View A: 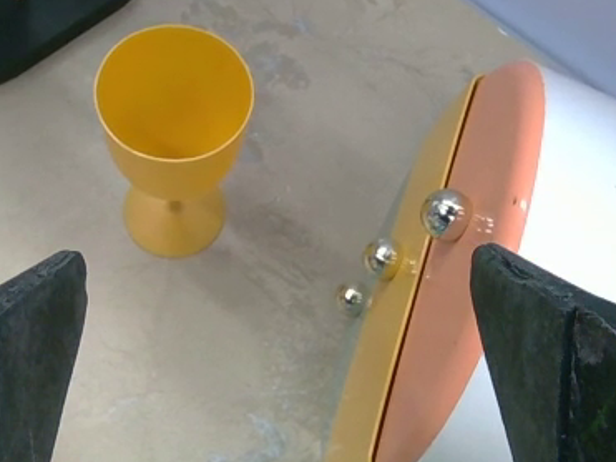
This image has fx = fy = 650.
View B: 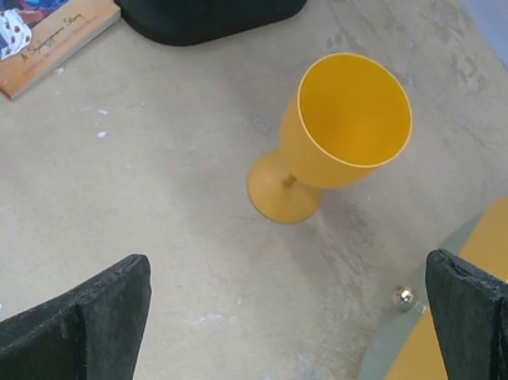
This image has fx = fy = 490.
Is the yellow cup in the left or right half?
Right.
